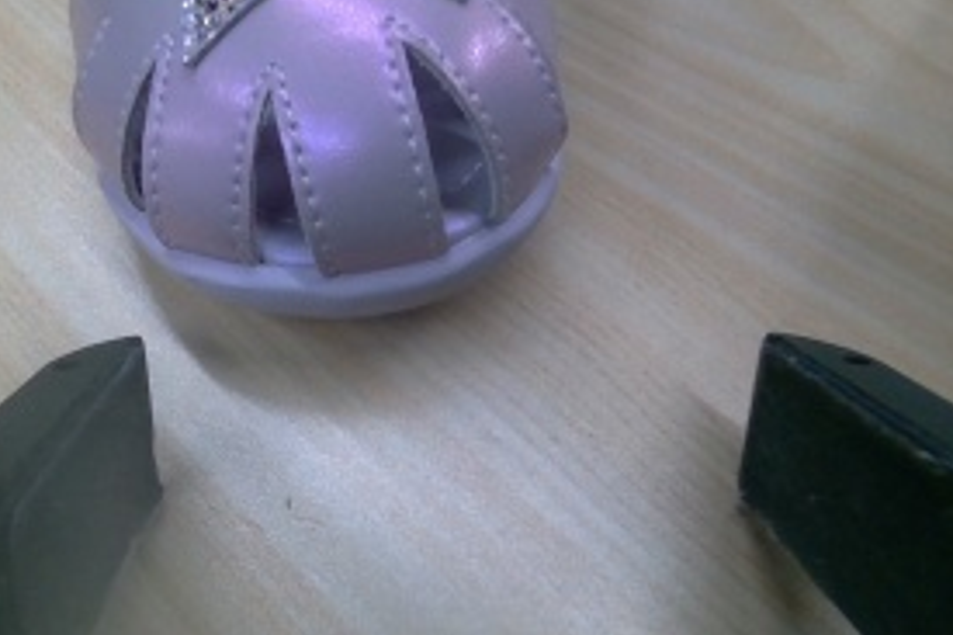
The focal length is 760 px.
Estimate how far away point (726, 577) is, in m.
0.097
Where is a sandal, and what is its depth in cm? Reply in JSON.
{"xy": [320, 119], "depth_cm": 8.6}
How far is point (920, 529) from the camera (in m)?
0.063
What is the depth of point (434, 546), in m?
0.099
